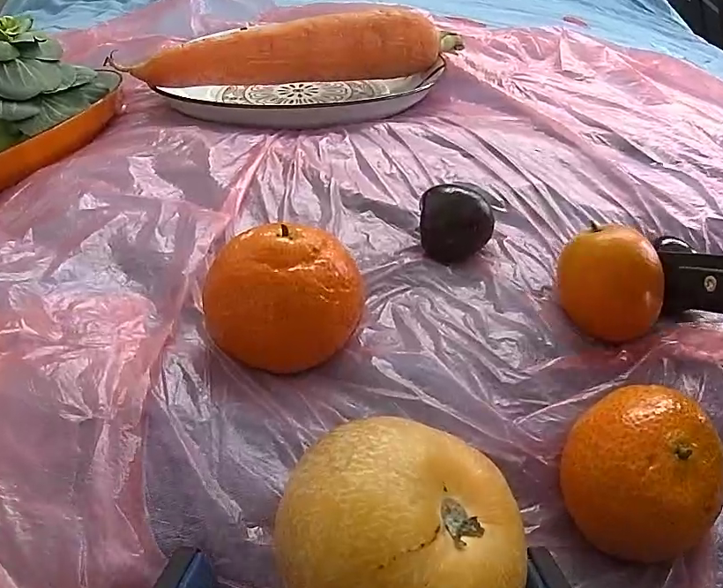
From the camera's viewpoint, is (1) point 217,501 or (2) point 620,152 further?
(2) point 620,152

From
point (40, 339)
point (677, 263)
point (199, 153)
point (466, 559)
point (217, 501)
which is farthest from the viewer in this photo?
point (199, 153)

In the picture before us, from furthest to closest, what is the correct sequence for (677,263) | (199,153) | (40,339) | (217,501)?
(199,153) > (677,263) > (40,339) > (217,501)

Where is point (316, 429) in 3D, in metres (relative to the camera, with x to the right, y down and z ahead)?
(-0.011, 0.033, 0.131)

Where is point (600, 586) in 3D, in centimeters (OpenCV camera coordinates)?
(5.8, 6.6, 10.5)

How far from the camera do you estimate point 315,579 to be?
0.271ft

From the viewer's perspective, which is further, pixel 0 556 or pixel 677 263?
pixel 677 263

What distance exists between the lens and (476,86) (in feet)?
1.046

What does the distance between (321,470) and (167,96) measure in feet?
0.862

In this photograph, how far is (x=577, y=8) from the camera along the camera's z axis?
82.3cm

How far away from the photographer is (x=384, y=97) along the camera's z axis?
0.282m

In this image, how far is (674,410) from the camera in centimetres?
11.1

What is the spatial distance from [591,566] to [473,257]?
0.371ft

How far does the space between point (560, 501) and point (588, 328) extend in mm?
62

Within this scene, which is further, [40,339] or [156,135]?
[156,135]

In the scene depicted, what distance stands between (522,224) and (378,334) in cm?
8.2

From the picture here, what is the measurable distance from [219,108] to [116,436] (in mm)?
203

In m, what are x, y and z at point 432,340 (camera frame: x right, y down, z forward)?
(0.021, 0.014, 0.160)

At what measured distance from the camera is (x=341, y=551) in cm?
8.2

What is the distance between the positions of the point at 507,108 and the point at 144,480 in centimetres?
27.1

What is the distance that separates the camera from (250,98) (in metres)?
0.285

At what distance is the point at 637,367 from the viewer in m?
0.154

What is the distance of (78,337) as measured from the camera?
139mm
